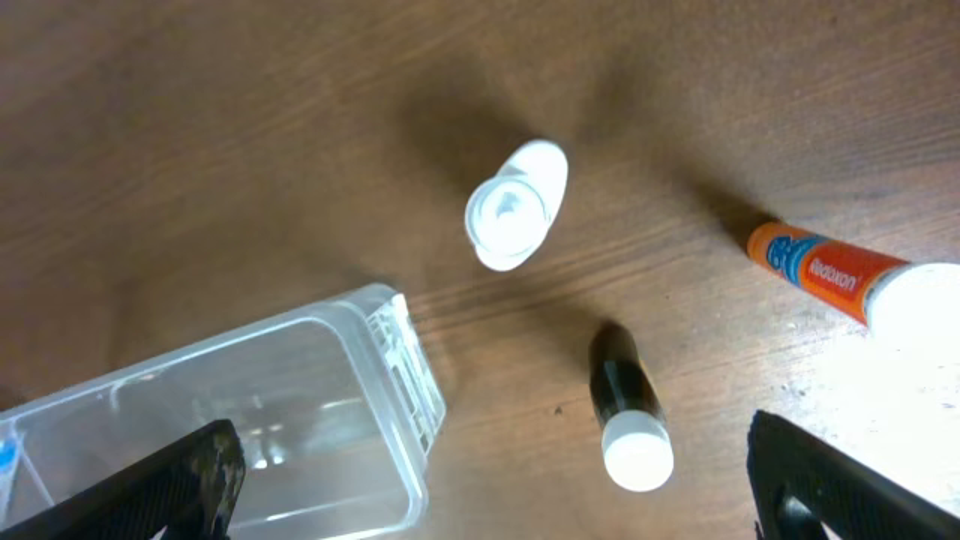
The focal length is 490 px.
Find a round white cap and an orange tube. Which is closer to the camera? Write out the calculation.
Round white cap: pixel (915, 300), depth ~ 15.6 cm
Orange tube: pixel (834, 269), depth ~ 19.5 cm
Depths: 15.6 < 19.5
Closer to the camera: round white cap
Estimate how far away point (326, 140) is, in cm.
32.7
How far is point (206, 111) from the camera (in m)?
0.340
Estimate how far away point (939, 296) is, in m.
0.154
